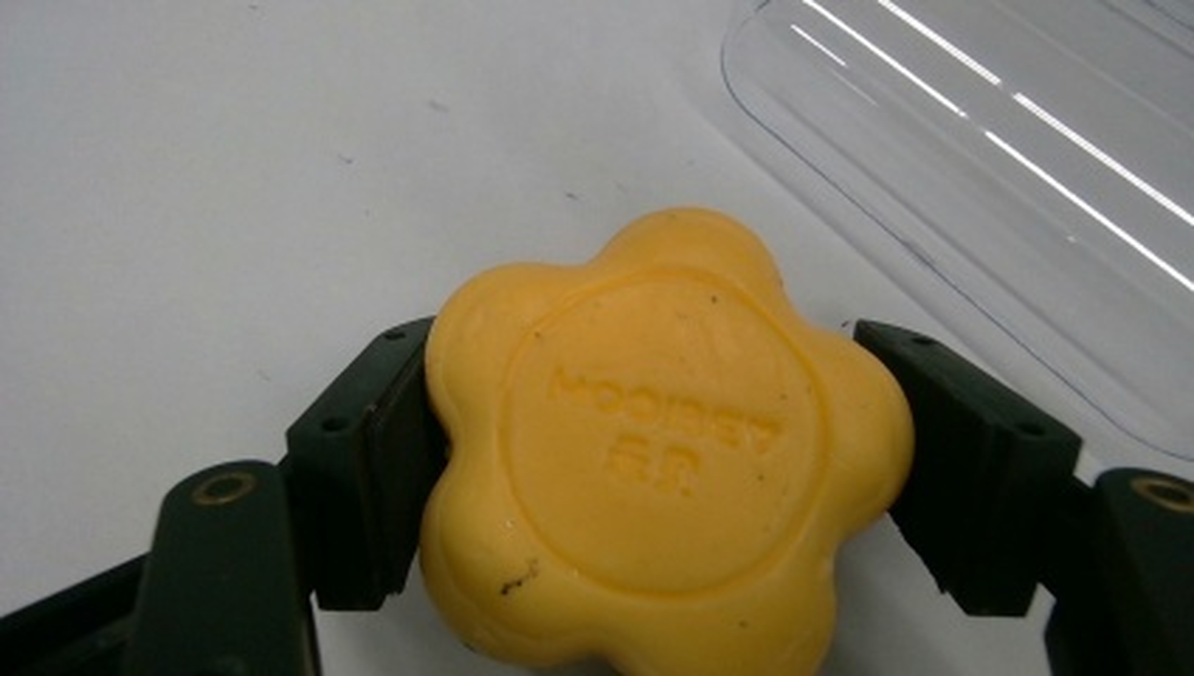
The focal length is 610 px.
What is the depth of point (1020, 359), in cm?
11.1
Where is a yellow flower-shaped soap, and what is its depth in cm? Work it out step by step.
Position in the image: (677, 429)
Edge pixels: (449, 435), (910, 449)
Apparent span = sqrt((910 - 449)^2 + (449 - 435)^2) = 461 px
Actual span: about 5.2 cm
Depth = focal length * actual span / apparent span = 610 * 5.2 / 461 = 6.9 cm
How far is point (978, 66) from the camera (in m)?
0.136
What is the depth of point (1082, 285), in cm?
11.7
